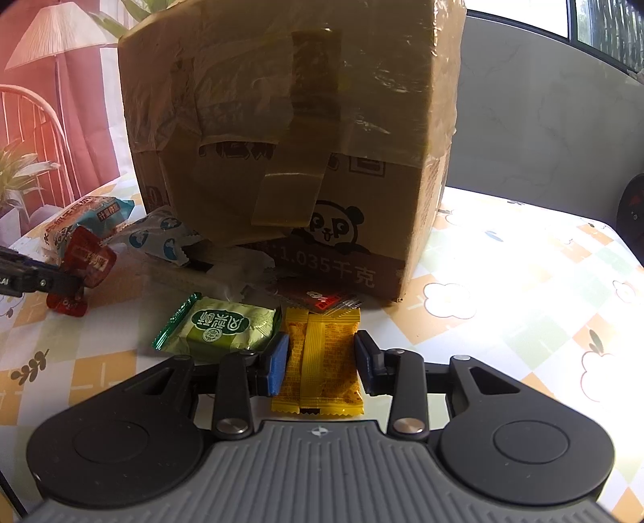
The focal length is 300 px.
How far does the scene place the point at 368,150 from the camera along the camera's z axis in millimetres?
145

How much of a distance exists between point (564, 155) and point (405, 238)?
1.52 meters

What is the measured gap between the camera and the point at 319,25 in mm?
115

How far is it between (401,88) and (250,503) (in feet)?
0.52

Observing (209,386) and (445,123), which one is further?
(445,123)

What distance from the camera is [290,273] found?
0.736ft

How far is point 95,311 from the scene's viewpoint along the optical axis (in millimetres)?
194

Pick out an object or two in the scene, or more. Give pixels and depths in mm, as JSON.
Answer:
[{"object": "box", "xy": [290, 132], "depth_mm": 150}, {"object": "counter", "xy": [503, 289], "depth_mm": 204}, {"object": "small red-and-black packet", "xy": [322, 299], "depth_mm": 200}, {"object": "yellow packet", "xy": [322, 354], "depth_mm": 134}]

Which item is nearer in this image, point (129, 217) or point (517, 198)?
point (129, 217)

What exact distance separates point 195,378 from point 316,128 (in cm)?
13.4

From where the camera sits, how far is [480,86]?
1016 millimetres

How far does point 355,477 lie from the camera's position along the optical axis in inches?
1.69

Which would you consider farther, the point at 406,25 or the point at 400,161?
the point at 400,161

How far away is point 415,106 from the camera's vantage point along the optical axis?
0.12 metres

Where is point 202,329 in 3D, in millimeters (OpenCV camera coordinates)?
(-68, 36, 162)

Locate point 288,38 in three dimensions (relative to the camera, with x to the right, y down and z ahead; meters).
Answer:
(-0.017, -0.121, 0.126)

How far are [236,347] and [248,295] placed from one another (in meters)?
0.06

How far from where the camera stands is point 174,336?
164 mm
